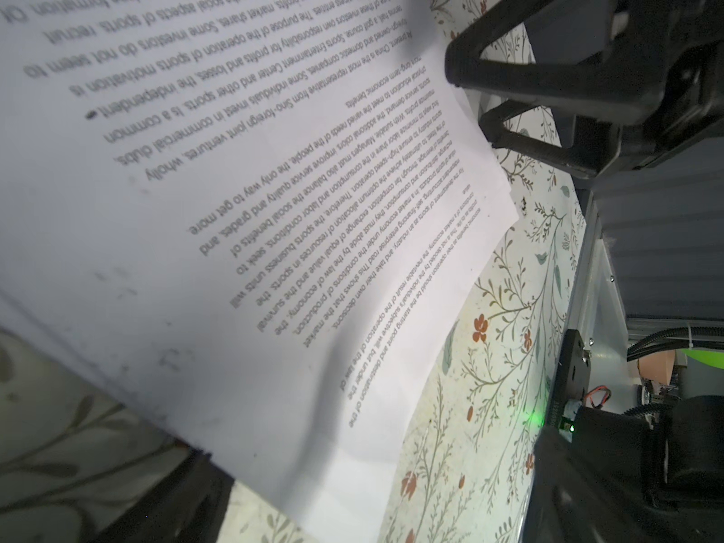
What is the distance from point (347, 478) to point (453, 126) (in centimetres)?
18.6

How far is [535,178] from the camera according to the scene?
27.2 cm

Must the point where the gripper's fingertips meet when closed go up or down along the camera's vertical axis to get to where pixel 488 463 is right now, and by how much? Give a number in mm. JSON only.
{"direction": "down", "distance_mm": 70}

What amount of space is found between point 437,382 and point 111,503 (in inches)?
5.40

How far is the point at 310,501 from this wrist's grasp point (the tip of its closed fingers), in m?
0.047

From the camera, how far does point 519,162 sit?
252mm

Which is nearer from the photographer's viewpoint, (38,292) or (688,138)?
(38,292)

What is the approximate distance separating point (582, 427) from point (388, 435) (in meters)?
0.219

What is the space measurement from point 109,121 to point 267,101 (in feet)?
0.155

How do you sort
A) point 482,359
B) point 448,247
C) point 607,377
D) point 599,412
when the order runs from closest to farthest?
point 448,247, point 482,359, point 599,412, point 607,377

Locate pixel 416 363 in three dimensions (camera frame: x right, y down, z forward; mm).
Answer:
(29, 45, 158)

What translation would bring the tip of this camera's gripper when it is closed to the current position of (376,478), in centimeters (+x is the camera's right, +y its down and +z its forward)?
(0.1, 3.7, 4.5)

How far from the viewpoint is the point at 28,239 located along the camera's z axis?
76 millimetres

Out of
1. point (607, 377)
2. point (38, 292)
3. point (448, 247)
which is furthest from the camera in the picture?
point (607, 377)

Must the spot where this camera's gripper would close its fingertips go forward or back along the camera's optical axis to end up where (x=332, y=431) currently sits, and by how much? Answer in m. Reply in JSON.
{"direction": "forward", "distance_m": 0.031}

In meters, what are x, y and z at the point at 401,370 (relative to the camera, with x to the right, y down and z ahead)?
(0.020, 0.046, 0.151)

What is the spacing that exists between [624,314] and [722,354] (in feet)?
0.458

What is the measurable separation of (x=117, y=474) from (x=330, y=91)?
0.452 feet

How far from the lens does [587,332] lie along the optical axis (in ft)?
1.151

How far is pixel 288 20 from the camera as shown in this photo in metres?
0.119

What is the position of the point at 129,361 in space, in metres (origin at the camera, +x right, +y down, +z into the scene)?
(-0.062, 0.023, 0.086)

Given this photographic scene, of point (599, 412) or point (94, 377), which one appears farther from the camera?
point (599, 412)

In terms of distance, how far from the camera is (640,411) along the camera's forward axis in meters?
0.269

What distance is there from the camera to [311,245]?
0.121m

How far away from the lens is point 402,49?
15.8 centimetres

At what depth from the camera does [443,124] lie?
178mm
